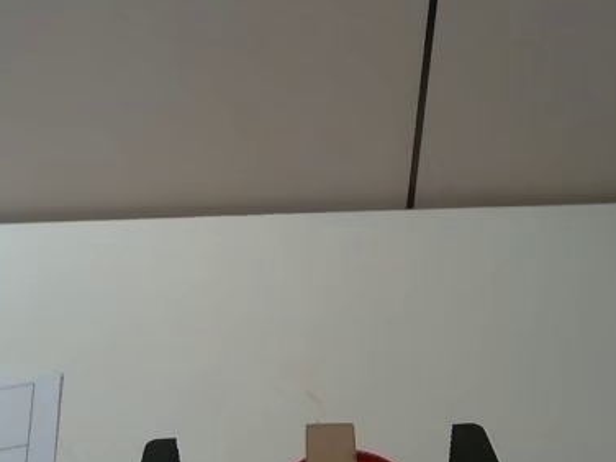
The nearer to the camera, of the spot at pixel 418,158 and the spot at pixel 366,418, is the spot at pixel 366,418.
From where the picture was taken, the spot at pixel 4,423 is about 28.0 centimetres away.
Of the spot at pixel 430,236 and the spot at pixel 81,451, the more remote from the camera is the spot at pixel 430,236.
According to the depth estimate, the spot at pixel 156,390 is 29.2 centimetres from the camera.
